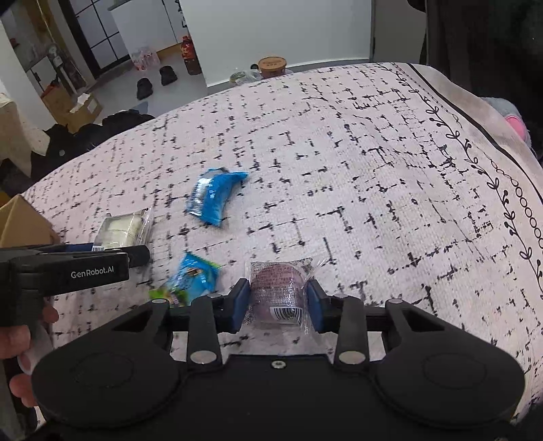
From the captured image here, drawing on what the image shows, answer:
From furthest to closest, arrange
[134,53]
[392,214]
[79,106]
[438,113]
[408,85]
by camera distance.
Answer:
1. [134,53]
2. [79,106]
3. [408,85]
4. [438,113]
5. [392,214]

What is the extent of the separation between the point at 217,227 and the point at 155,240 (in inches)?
2.74

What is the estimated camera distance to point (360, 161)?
22.7 cm

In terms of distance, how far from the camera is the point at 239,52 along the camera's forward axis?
41.36 inches

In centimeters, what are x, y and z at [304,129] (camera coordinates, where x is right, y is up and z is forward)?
(2.8, 10.3, 26.4)

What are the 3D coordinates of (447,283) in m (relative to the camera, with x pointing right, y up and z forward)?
(0.129, -0.046, 0.158)

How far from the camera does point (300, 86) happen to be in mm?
310

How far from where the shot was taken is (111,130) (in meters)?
0.847

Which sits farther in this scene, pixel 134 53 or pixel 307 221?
pixel 134 53

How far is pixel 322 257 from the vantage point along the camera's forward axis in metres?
0.194

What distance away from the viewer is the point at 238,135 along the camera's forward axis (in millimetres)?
284

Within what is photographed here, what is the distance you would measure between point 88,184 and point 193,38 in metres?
1.034

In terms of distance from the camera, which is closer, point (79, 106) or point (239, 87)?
point (239, 87)

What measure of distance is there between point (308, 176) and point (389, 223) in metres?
0.086

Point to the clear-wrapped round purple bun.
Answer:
(277,288)

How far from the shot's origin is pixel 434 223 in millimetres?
183

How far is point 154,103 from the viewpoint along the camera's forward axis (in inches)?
52.06

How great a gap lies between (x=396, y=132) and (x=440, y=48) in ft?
0.738
